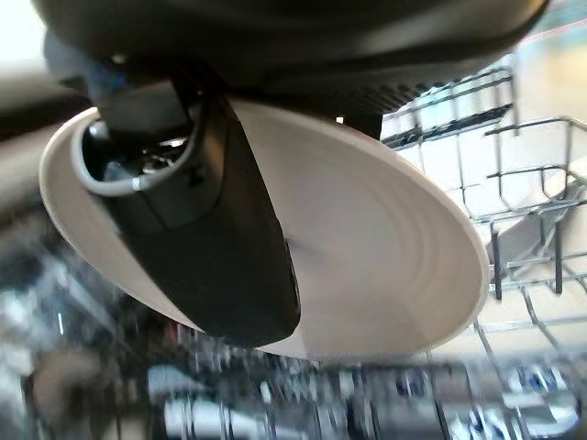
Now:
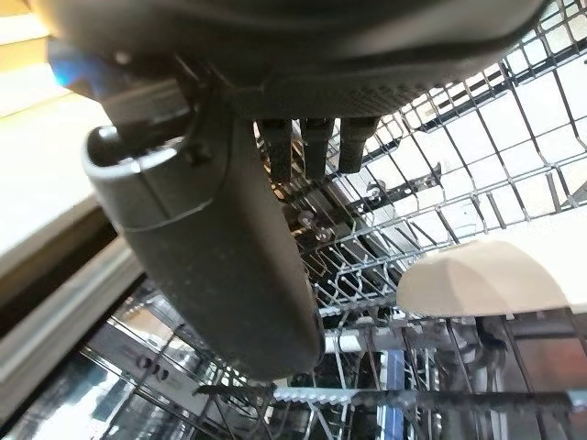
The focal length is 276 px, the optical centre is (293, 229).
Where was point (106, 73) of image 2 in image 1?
on the gripper
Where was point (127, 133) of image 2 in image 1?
on the gripper
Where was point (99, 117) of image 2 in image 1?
out of view
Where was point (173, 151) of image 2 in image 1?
moved
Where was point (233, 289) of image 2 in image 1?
on the gripper
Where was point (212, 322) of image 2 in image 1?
on the gripper
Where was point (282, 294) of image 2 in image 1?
on the gripper
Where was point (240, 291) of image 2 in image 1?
on the gripper
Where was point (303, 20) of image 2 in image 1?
on the gripper
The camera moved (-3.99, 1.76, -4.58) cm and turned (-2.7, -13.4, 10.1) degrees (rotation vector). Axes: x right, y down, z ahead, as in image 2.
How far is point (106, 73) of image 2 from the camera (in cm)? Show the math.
In image 1: it moves with the camera, so can't triangulate
Depth ≈ 4.5 cm
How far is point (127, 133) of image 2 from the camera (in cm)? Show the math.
In image 1: it moves with the camera, so can't triangulate
Depth ≈ 5.0 cm
